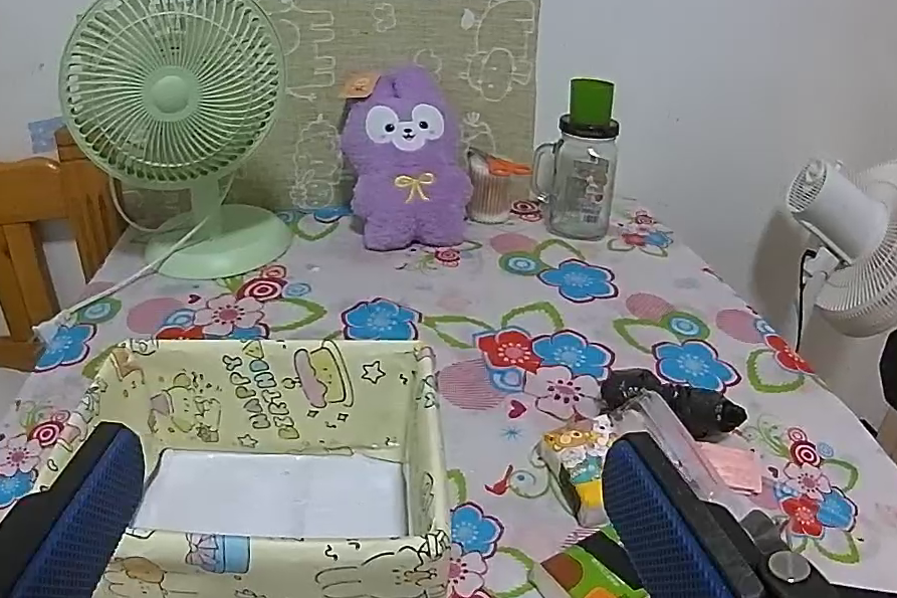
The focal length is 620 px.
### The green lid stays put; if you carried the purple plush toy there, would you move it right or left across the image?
right

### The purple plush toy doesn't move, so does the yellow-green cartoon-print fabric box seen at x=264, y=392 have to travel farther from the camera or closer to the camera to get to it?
farther

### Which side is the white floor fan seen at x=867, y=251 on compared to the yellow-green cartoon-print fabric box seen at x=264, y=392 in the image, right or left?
right

